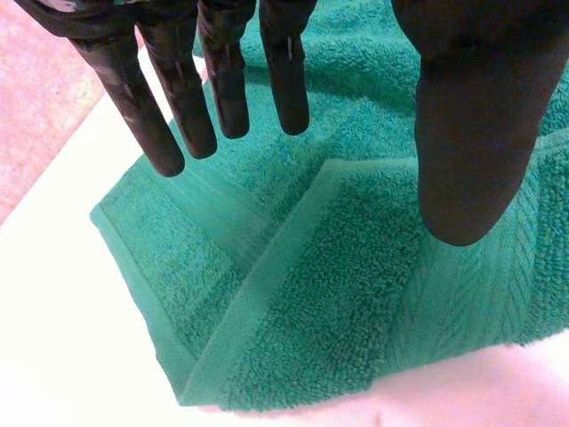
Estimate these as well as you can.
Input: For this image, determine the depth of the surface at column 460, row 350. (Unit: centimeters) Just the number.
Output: 12.2
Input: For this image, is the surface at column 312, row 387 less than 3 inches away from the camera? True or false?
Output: false
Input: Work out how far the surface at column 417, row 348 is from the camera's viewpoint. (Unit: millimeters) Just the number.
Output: 129
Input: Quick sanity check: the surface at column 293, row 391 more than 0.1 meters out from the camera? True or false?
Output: true
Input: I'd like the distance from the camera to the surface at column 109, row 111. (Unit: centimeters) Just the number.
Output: 52.0
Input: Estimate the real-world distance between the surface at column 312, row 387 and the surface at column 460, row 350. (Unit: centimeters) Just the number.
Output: 5.9
